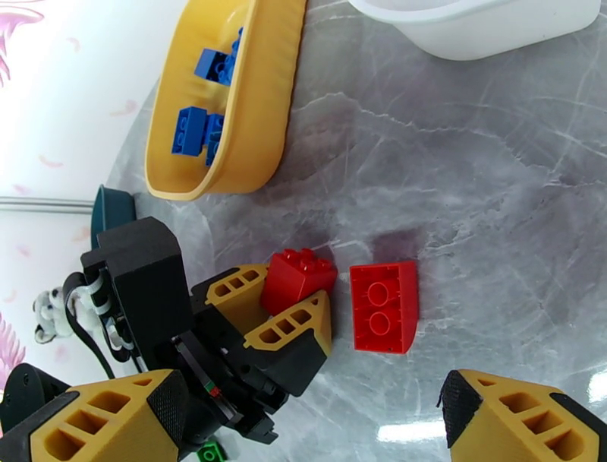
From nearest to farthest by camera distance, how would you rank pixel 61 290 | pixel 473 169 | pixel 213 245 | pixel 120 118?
pixel 473 169, pixel 213 245, pixel 61 290, pixel 120 118

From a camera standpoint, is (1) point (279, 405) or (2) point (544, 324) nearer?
(2) point (544, 324)

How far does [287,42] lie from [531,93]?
0.590ft

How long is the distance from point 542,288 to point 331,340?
0.459 ft

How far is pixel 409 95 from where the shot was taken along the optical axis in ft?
0.572

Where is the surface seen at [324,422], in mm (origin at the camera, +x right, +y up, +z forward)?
(10, -144, 213)

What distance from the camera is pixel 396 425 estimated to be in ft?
0.570

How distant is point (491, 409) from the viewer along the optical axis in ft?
0.206

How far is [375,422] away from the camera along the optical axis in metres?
0.184

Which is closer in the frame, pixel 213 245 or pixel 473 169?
pixel 473 169

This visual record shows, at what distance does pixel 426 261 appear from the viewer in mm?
169

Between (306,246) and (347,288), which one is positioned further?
(306,246)

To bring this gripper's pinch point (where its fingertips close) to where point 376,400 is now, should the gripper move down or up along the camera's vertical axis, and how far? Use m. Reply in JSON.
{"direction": "down", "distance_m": 0.059}

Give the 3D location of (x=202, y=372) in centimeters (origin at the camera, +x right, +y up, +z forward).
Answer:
(-5.8, -7.4, 15.2)

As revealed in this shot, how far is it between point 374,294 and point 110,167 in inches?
29.66

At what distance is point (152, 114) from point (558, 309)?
370mm

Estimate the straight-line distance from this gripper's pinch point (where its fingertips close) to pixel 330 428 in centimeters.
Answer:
15.5

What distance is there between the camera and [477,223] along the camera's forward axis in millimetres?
149

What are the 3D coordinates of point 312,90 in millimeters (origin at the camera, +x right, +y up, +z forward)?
(1, 108, 227)

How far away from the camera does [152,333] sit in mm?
127

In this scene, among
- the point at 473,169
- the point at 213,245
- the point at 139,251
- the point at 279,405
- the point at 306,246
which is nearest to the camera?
the point at 139,251

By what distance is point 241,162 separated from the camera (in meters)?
0.209

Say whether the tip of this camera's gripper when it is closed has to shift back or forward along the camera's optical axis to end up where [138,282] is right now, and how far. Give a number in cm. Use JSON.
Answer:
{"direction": "forward", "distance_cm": 2.3}

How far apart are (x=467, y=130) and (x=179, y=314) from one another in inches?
6.75

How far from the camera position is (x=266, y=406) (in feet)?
0.568

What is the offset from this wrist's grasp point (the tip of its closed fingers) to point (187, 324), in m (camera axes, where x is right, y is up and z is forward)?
(-0.059, 0.007, 0.046)

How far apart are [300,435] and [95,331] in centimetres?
51.8
